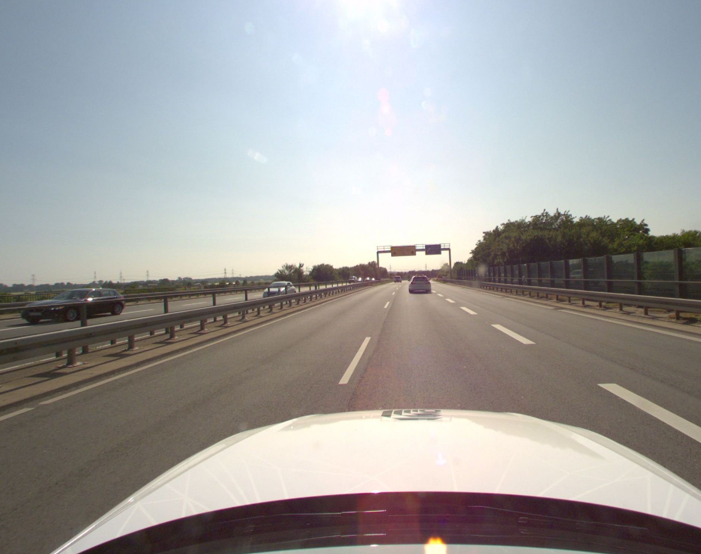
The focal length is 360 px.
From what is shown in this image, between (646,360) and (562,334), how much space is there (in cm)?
281

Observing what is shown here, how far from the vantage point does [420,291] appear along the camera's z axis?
29194 mm

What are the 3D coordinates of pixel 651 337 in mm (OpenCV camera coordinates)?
(6765, 1357, 7226)

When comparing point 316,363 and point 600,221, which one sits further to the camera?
point 600,221

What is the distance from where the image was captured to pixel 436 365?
232 inches

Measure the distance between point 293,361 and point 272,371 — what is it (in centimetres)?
70

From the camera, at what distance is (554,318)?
36.5 ft

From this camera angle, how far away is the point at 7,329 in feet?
55.2

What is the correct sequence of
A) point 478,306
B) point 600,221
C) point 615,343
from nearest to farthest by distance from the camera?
point 615,343 < point 478,306 < point 600,221

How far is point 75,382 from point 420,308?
12.5 meters

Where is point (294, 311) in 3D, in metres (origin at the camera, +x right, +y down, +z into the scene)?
(-2.32, 1.47, 16.54)

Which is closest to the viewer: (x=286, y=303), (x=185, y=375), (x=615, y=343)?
(x=185, y=375)

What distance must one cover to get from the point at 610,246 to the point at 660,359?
6047 cm

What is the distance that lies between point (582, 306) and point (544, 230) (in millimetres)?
49766

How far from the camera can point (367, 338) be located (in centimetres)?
902

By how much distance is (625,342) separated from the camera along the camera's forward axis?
22.5ft

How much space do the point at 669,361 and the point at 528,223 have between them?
67.8 m

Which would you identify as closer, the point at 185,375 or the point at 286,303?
the point at 185,375

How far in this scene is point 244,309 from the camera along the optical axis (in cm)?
1271

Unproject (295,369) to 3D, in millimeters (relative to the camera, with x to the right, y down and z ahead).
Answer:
(-865, 1535, 6345)

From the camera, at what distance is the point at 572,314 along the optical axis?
12.0 meters

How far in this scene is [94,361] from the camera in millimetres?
7449

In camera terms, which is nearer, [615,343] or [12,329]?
[615,343]
